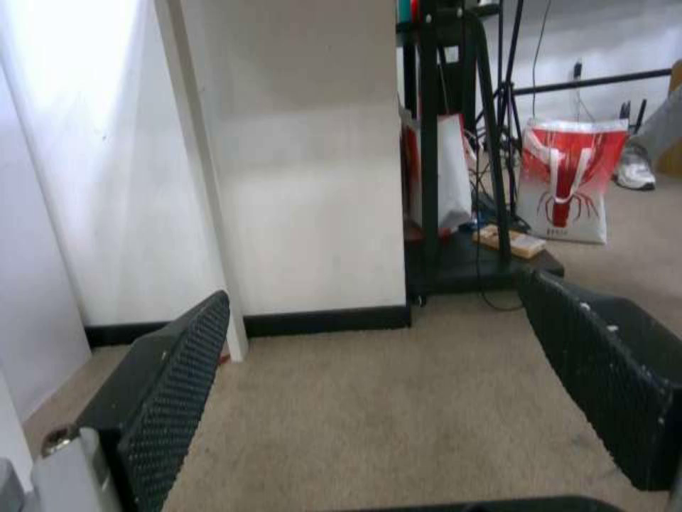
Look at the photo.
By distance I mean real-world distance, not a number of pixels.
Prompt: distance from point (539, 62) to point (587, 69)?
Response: 35.2 cm

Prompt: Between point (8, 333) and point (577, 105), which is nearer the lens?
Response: point (8, 333)

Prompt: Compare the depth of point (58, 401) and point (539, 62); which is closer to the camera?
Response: point (58, 401)

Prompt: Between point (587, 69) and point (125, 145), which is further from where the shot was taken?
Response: point (587, 69)

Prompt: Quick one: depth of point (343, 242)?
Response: 87.2 cm

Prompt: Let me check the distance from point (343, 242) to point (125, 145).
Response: 56.3 cm

